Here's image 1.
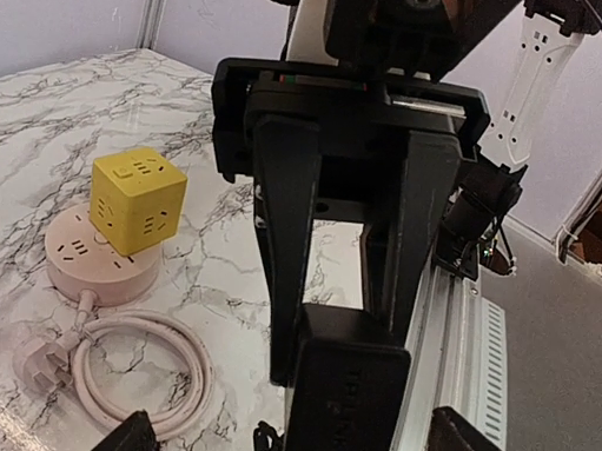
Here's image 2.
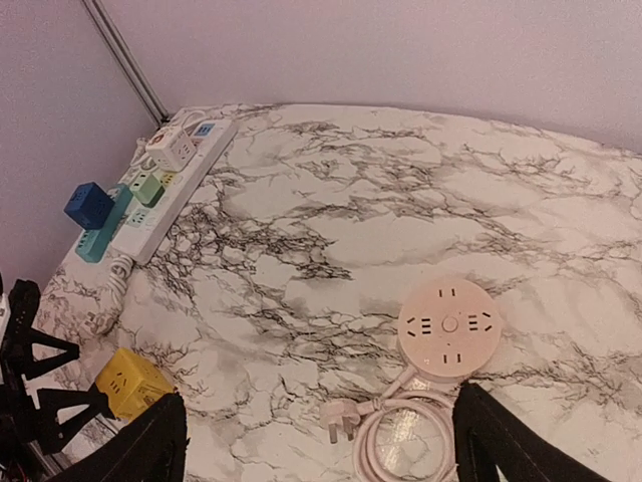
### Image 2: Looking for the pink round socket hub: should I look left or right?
right

